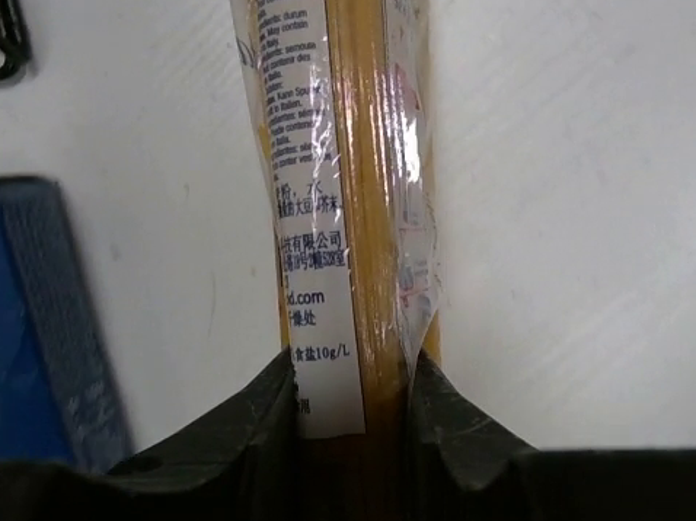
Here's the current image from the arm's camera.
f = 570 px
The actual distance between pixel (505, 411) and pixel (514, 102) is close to 9.8 centimeters.
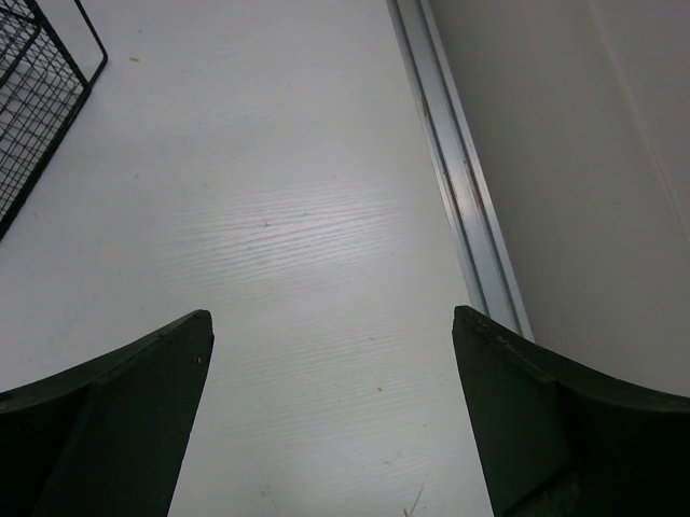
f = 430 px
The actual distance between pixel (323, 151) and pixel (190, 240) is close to 15.5 centimeters.
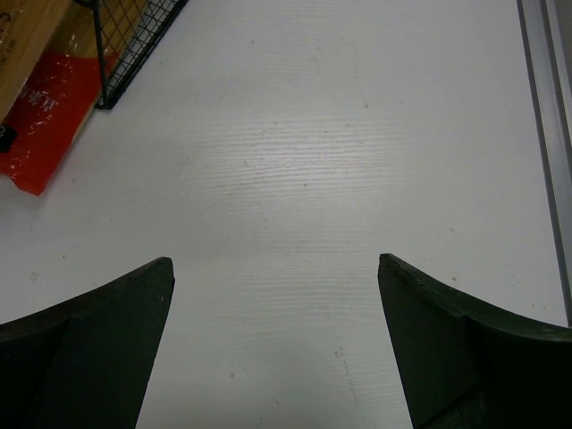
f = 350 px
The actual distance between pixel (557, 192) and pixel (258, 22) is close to 34.1 centimeters.
